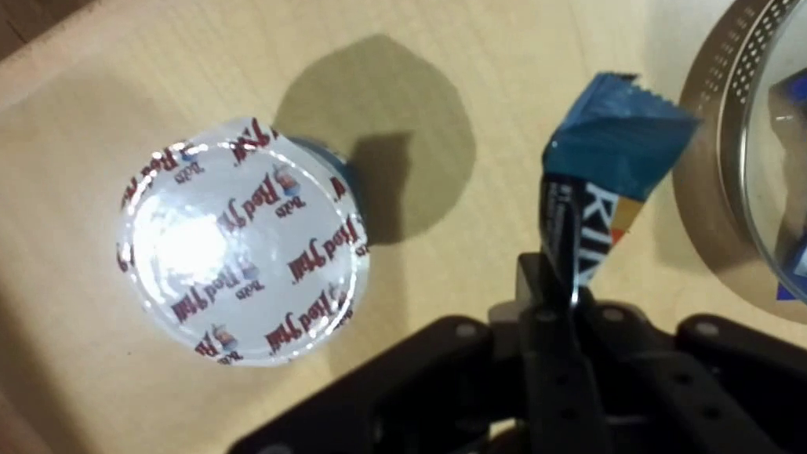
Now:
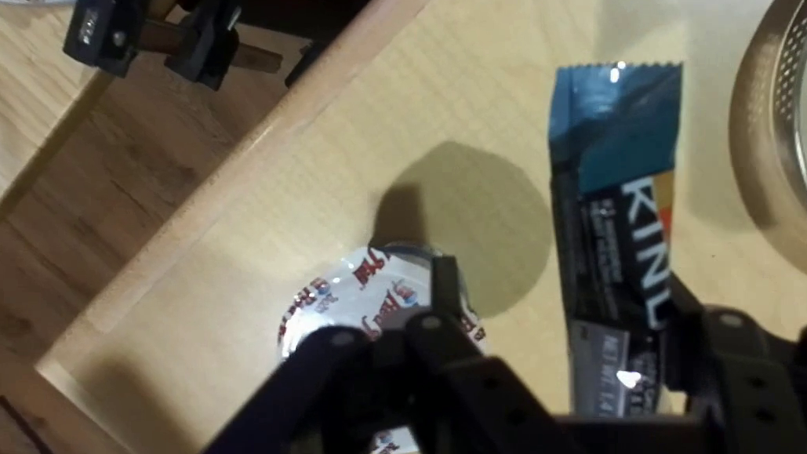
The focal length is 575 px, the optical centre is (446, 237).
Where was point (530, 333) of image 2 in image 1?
[427, 272]
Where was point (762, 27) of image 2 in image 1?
[742, 0]
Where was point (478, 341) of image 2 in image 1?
[361, 257]
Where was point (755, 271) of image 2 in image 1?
[665, 257]
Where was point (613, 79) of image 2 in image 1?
moved
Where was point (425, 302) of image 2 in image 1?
[307, 197]
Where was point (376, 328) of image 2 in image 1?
[243, 217]
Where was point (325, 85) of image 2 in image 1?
out of view
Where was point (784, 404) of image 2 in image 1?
on the gripper
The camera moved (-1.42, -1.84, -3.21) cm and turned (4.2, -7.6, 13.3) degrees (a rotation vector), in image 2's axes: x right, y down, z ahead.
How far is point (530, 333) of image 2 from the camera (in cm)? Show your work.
In image 1: (427, 272)
Lens distortion: small
With the camera's turn undone = (427, 272) rotated by (-4.2, 7.6, -13.3) degrees = (517, 309)
Disparity in y = 309 - 333 = -24 px
Pixels from centre = 309 - 237 = 72 px
Depth = (focal length × move down - pixels from centre × move ahead) / disparity = (575 × (-1.84) - 72 × (-3.21)) / (-24) = (-1058 - (-231.12)) / (-24) = -826.88 / (-24) = 34.5 cm
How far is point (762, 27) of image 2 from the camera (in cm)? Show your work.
In image 1: (742, 0)
Lens distortion: small
With the camera's turn undone = (742, 0) rotated by (-4.2, 7.6, -13.3) degrees = (771, -40)
Disparity in y = -40 - 27 = -67 px
Pixels from centre = -40 - 237 = -277 px
Depth = (focal length × move down - pixels from centre × move ahead) / disparity = (575 × (-1.84) - (-277) × (-3.21)) / (-67) = (-1058 - 889.17) / (-67) = -1947.17 / (-67) = 29.1 cm
